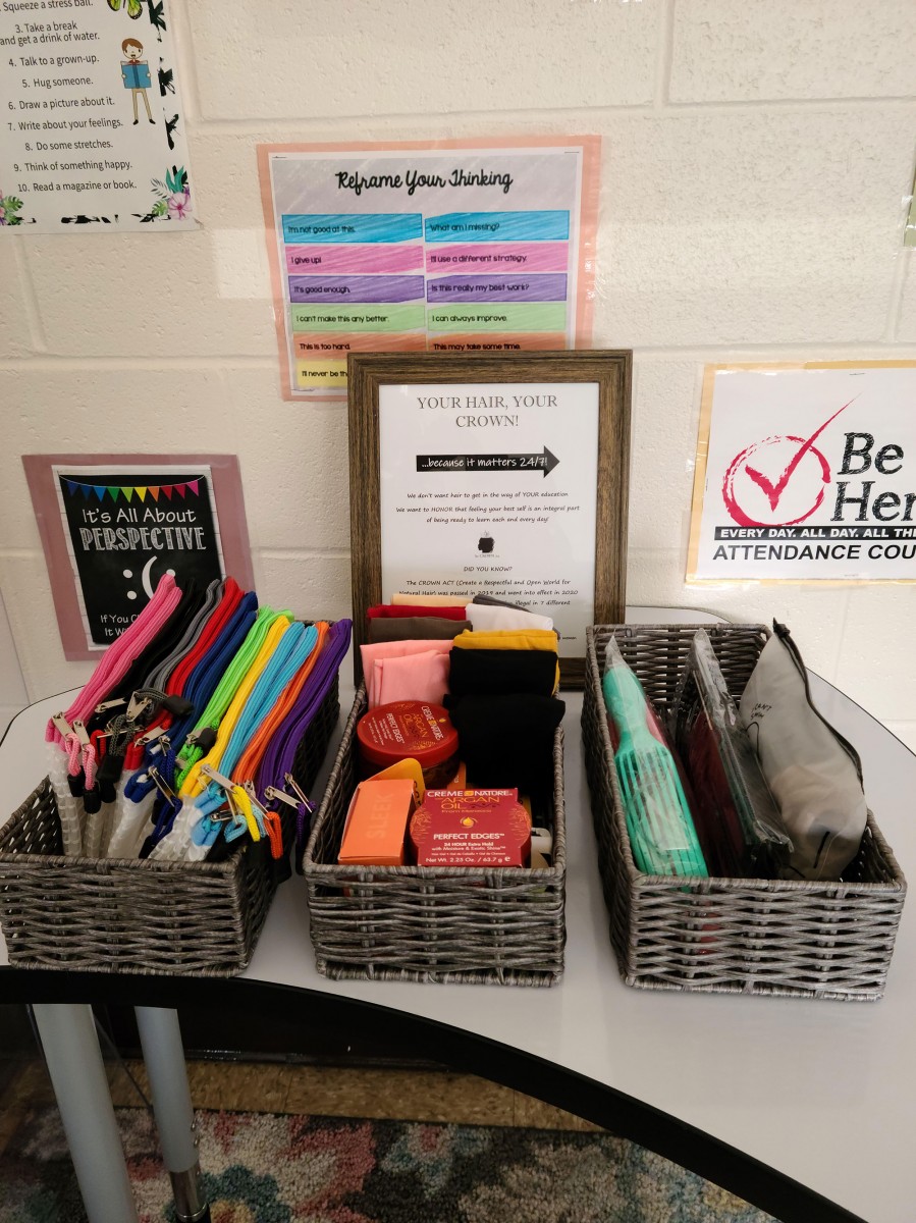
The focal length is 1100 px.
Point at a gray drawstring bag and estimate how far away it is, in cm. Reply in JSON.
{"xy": [802, 763], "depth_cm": 80.9}
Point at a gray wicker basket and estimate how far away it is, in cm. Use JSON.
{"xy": [729, 910], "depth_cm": 72.7}
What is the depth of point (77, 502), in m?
1.161
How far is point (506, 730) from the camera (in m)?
0.872
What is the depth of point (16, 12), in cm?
98.9
